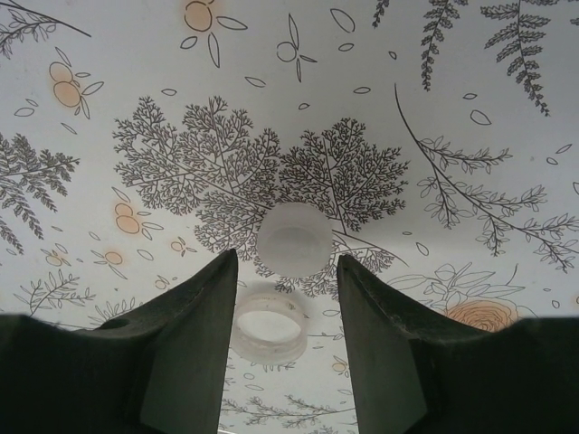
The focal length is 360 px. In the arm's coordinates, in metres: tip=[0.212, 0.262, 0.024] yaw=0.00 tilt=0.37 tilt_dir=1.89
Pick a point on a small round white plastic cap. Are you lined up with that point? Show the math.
Small round white plastic cap: at (294, 235)
Going straight down, the gripper lands at: (288, 255)
Error right in the picture ≈ 0.003 m
Error up in the picture ≈ 0.010 m
Picture right, in the arm's axes = (cos(yaw), sin(yaw)) = (cos(0.00), sin(0.00)) = (1.000, 0.000)
Picture up, in the arm's axes = (-sin(yaw), cos(yaw)) = (0.000, 1.000)
Move = error right × picture right + error up × picture up = 0.003 × (1.000, 0.000) + 0.010 × (0.000, 1.000) = (0.003, 0.010) m
Goal = tip + move = (0.212, 0.262) + (0.003, 0.010) = (0.215, 0.272) m
Length of the move = √(0.003² + 0.010²) = 0.010 m
Lined up (within 0.02 m)? 0.010 < 0.02, so yes
